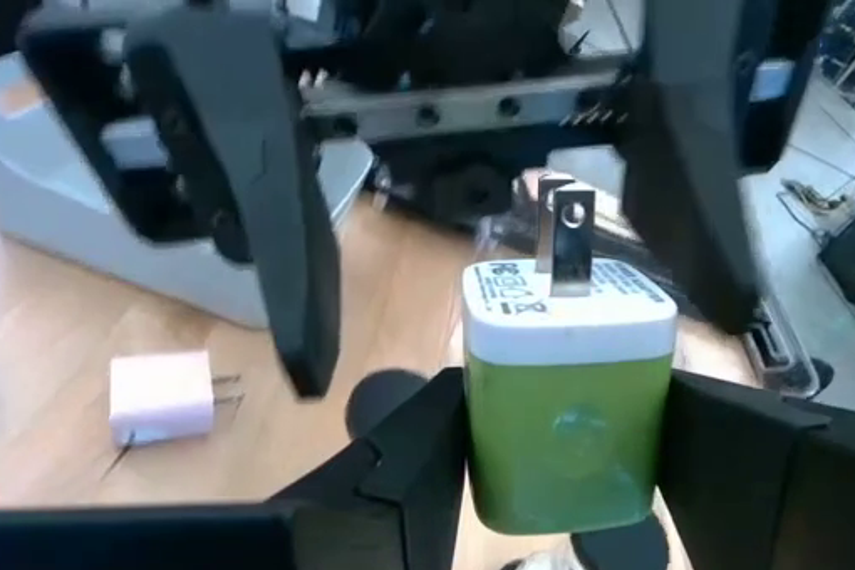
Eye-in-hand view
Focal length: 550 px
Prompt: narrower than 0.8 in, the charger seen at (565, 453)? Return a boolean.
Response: False

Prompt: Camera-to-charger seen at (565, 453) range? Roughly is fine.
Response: Roughly 3 in

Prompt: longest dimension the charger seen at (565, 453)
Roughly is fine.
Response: Roughly 2 in

